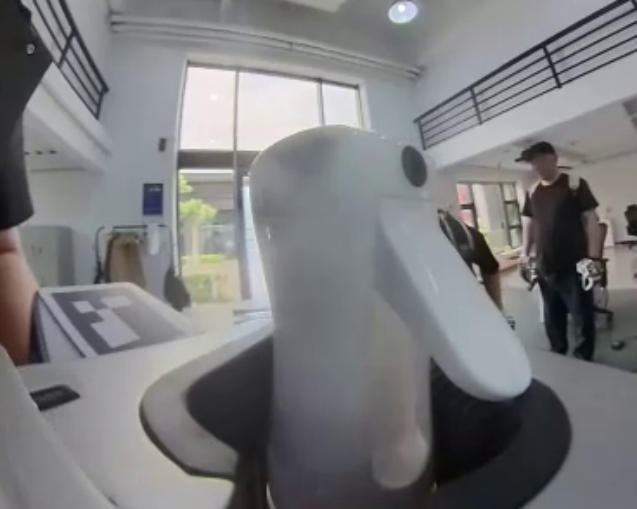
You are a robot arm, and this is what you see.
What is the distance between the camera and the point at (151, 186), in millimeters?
approx. 4353 mm
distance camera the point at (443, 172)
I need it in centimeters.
approx. 665.4 cm
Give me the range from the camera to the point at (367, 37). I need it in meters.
approx. 5.339 m
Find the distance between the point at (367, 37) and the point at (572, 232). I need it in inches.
approx. 271.9 in
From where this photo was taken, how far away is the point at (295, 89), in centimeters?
approx. 556.7 cm
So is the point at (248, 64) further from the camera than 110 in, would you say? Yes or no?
yes
